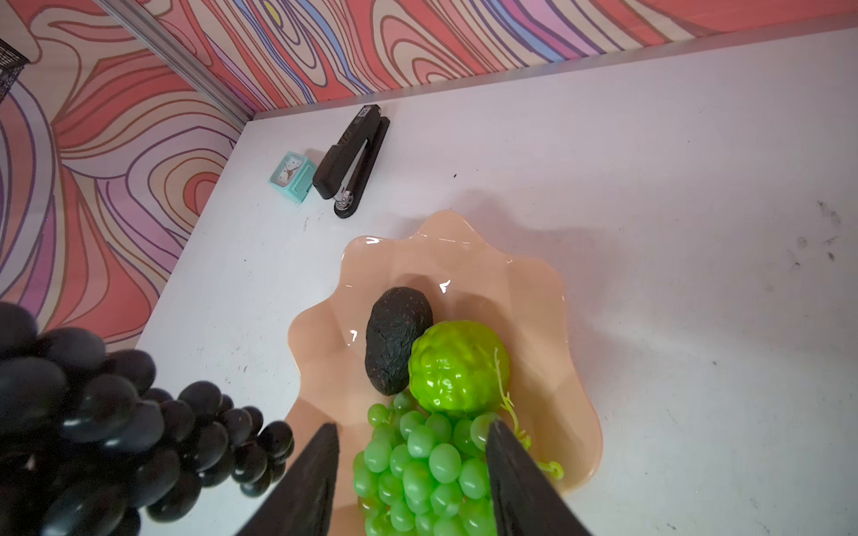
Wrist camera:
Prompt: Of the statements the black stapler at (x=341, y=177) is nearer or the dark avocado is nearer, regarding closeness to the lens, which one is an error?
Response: The black stapler is nearer.

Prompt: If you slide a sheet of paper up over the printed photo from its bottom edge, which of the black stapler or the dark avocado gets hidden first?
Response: The dark avocado.

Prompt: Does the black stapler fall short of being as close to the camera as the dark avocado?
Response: Yes.

